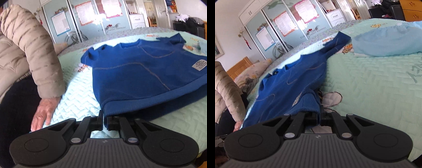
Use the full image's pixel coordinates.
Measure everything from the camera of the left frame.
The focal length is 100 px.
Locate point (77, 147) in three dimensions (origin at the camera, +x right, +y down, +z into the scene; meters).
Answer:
(-0.019, 0.039, 0.055)

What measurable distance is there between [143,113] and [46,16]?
9.790 ft

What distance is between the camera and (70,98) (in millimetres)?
272

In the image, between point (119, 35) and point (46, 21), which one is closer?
point (119, 35)

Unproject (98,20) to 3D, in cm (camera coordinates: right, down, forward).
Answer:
(-16.6, -169.3, 195.3)

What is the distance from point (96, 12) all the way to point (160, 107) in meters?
2.546

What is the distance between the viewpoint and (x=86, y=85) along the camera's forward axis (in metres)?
0.303

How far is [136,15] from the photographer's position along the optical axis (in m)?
1.814

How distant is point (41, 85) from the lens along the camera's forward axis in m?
0.262

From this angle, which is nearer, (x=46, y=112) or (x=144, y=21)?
(x=46, y=112)

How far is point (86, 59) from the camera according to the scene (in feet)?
1.455

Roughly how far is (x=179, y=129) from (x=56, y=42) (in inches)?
112.65

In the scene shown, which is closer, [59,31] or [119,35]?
[119,35]

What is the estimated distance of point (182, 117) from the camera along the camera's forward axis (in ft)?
0.422

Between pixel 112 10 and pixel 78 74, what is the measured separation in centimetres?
234.6

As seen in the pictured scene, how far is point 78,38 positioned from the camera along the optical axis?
2.205 metres

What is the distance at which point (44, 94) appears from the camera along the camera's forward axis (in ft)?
0.888
